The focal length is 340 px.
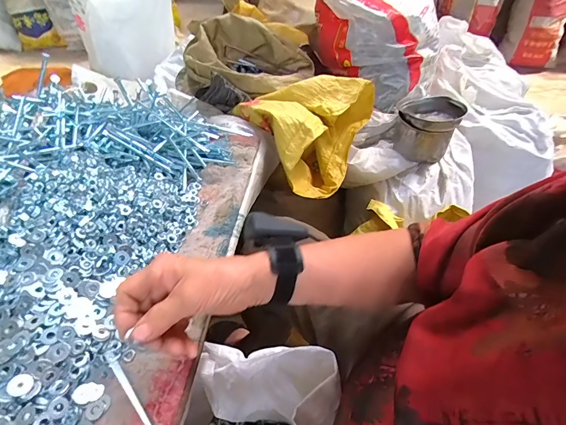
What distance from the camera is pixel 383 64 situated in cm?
87.3

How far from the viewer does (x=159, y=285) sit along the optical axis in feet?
1.03

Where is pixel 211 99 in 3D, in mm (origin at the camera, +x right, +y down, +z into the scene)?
(-159, -251, 752)

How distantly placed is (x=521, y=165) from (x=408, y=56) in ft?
1.50

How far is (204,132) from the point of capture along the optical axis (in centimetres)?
63.9

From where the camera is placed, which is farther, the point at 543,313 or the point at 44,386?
the point at 44,386

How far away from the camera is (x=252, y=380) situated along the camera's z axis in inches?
16.61

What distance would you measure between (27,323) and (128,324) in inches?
6.25

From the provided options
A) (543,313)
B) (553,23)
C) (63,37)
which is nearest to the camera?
(543,313)

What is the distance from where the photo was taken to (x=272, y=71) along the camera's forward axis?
0.84 m

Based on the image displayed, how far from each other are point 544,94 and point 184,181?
7.500 ft

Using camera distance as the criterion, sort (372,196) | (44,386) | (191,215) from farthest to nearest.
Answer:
(372,196) > (191,215) > (44,386)

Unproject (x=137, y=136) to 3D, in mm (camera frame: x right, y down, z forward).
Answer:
(-245, -128, 570)

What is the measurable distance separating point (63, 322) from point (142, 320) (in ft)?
0.50

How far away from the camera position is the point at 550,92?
2013mm

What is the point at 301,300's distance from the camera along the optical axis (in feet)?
1.20

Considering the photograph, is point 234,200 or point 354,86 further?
point 354,86

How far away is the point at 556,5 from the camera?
6.402 ft

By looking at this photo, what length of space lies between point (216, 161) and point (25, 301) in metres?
0.33

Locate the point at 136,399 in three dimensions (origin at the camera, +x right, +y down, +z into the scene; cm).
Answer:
(-12.8, 16.3, 29.6)

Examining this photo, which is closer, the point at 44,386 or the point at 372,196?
the point at 44,386

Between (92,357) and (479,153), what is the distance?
1031mm

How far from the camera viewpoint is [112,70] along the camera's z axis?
1.22m
